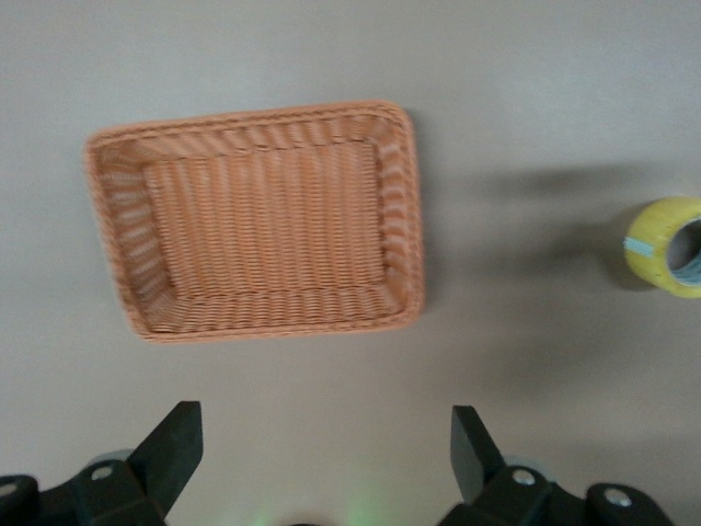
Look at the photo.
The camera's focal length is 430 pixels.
[request] Would the tape be cut away before the middle if you cropped the photo bit by bit from its right side?
[reply] yes
[request] If the image were mirrored left to right before planning, on which side, right or left, would the tape appear?
[reply] left
